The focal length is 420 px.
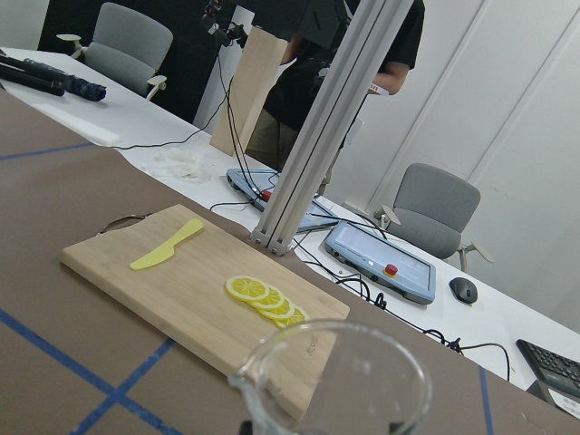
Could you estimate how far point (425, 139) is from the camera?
7.965ft

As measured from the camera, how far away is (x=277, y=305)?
1.793ft

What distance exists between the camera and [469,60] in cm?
224.0

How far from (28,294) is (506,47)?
241.4 cm

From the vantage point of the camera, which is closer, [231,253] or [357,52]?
[357,52]

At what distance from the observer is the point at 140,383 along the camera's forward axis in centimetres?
40.0

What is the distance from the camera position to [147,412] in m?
0.377

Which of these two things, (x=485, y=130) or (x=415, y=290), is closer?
(x=415, y=290)

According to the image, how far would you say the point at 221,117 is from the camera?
53.40 inches

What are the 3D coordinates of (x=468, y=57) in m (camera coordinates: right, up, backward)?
(0.946, 0.848, -2.237)

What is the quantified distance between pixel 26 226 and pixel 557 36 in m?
2.458

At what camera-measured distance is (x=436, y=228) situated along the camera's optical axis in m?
2.139

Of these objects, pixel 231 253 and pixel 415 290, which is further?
pixel 415 290

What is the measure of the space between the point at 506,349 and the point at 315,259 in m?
0.498

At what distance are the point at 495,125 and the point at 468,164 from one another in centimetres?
24.7

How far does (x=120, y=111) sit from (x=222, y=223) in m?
0.809

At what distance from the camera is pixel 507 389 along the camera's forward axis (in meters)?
0.657

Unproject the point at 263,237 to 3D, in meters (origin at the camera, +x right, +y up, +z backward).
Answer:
(-0.047, -0.037, -0.706)

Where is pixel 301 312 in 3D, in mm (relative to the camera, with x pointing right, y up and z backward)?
(14, -131, -569)

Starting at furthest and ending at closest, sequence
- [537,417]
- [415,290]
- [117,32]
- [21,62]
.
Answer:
[117,32] > [21,62] > [415,290] > [537,417]

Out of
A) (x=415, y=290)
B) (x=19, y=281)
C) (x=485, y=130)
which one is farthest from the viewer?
(x=485, y=130)

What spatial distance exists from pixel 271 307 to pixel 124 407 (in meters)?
0.215

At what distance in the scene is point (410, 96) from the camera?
238.6cm
